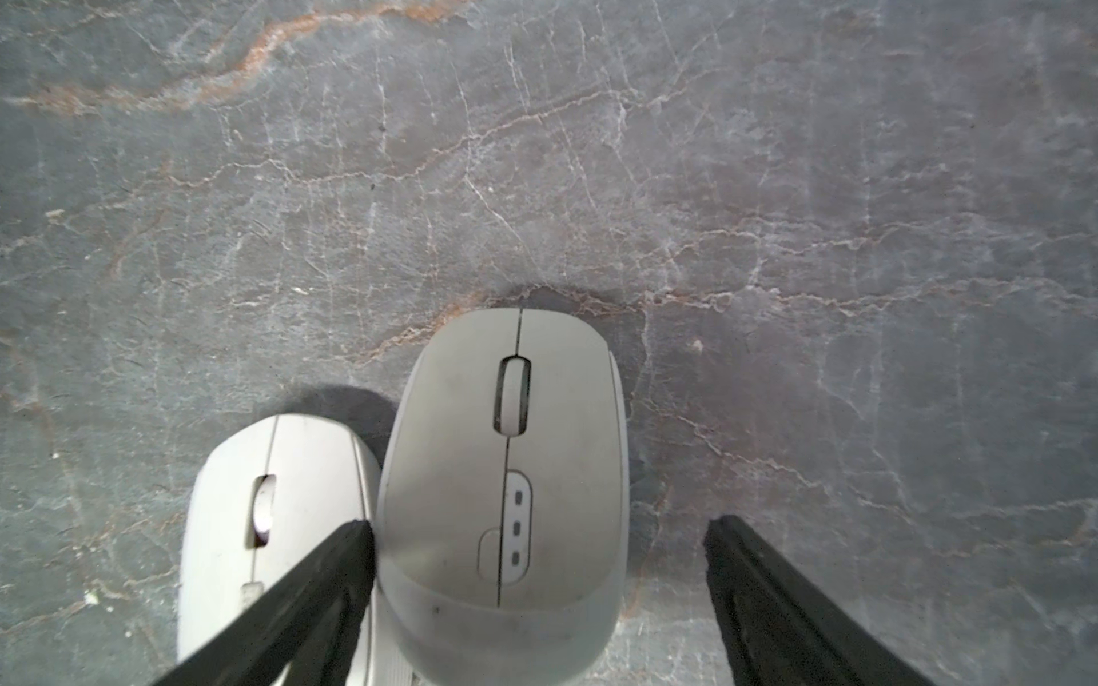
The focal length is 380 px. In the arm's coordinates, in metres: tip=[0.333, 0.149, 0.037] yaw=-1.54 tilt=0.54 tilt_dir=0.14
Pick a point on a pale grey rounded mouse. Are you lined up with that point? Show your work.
Pale grey rounded mouse: at (505, 474)
Going straight down, the gripper lands at: (543, 551)
Offset right in the image ≈ -0.008 m
Offset up in the image ≈ 0.019 m
Image right, in the arm's axes = (cos(yaw), sin(yaw)) = (cos(-1.54), sin(-1.54)) = (0.031, -1.000)
Image up, in the arm's axes = (-sin(yaw), cos(yaw)) = (1.000, 0.031)
Move = offset right * image right + offset up * image up = -0.008 * (0.031, -1.000) + 0.019 * (1.000, 0.031) = (0.019, 0.009) m
Target = tip + move = (0.333, 0.149) + (0.019, 0.009) = (0.352, 0.158) m
Length of the move = sqrt(0.019^2 + 0.009^2) = 0.021 m
Lined up (within 0.02 m)? 0.021 >= 0.02, so no
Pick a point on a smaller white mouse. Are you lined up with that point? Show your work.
Smaller white mouse: at (267, 534)
Going straight down, the gripper lands at: (543, 551)
Offset right in the image ≈ -0.074 m
Offset up in the image ≈ 0.000 m
Image right, in the arm's axes = (cos(yaw), sin(yaw)) = (cos(-1.54), sin(-1.54)) = (0.031, -1.000)
Image up, in the arm's axes = (-sin(yaw), cos(yaw)) = (1.000, 0.031)
Move = offset right * image right + offset up * image up = -0.074 * (0.031, -1.000) + 0.000 * (1.000, 0.031) = (-0.002, 0.074) m
Target = tip + move = (0.333, 0.149) + (-0.002, 0.074) = (0.331, 0.223) m
Length of the move = sqrt((-0.002)^2 + 0.074^2) = 0.074 m
Lined up (within 0.02 m)? 0.074 >= 0.02, so no
